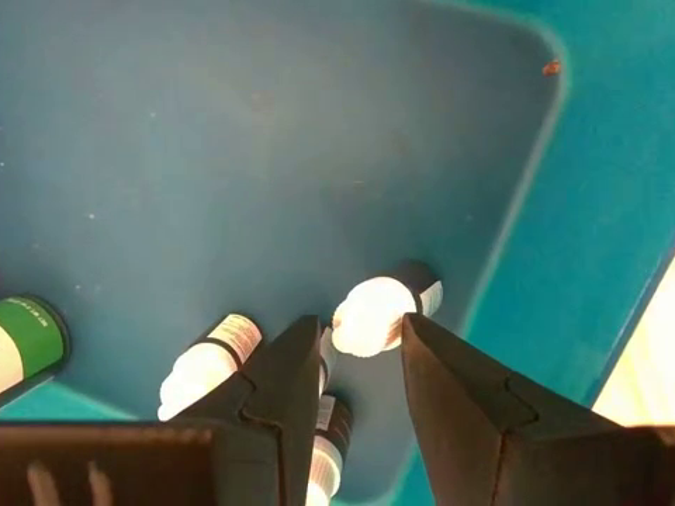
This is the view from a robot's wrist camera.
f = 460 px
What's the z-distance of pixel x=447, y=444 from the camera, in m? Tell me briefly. Measured from the camera, pixel x=447, y=444 is 0.078 metres away.
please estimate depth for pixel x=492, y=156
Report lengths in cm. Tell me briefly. The range from the camera to pixel x=492, y=156 is 13.2 centimetres.
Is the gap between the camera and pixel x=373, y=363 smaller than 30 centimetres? yes
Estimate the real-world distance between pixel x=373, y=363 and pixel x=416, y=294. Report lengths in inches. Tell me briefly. The straight-line distance between pixel x=373, y=363 and pixel x=416, y=294 is 1.8 inches.
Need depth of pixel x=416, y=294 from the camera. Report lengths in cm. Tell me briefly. The estimated depth of pixel x=416, y=294 from the camera is 11.4 centimetres.
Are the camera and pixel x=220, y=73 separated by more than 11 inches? no
